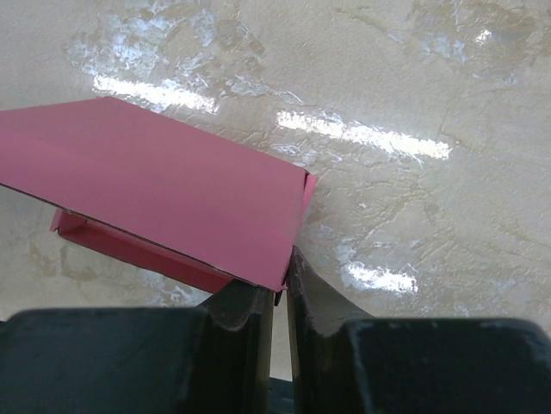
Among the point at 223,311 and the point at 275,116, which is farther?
the point at 275,116

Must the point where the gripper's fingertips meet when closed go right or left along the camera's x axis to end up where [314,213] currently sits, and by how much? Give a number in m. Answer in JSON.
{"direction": "right", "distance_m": 0.022}

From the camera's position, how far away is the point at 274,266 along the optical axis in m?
0.110

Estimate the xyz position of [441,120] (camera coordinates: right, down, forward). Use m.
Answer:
(0.096, -0.056, 0.204)

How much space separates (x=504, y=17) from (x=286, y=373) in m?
0.257

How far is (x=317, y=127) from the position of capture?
208mm

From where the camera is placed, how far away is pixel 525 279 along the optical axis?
0.695 ft

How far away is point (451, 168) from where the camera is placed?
0.207 metres

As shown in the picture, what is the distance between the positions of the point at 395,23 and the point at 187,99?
0.134 metres

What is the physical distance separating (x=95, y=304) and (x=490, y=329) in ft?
0.810

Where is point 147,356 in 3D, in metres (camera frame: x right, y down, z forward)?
(-0.014, 0.015, 0.035)

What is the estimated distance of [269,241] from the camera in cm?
11.3

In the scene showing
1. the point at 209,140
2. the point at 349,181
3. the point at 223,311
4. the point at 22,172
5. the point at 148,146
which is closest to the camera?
the point at 223,311

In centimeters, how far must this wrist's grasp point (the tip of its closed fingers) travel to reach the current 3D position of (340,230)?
7.5

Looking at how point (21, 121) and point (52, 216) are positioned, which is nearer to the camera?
point (21, 121)

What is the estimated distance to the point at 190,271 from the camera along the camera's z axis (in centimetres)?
21.4

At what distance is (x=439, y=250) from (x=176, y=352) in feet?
0.675

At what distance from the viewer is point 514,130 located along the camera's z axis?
203 millimetres

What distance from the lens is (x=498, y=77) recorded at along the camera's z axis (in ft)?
0.656

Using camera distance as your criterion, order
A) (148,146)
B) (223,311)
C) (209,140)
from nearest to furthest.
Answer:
1. (223,311)
2. (148,146)
3. (209,140)

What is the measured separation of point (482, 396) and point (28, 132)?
0.489 feet

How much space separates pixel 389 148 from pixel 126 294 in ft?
0.638

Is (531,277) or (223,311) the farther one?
(531,277)

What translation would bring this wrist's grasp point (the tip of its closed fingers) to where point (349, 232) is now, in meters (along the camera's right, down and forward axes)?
(0.044, -0.005, 0.064)

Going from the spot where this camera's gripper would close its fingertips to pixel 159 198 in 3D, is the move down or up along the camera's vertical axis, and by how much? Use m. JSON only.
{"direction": "up", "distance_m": 0.022}

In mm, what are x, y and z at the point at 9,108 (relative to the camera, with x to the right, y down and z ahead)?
(-174, -66, 214)

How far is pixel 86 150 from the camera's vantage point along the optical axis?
12.3cm
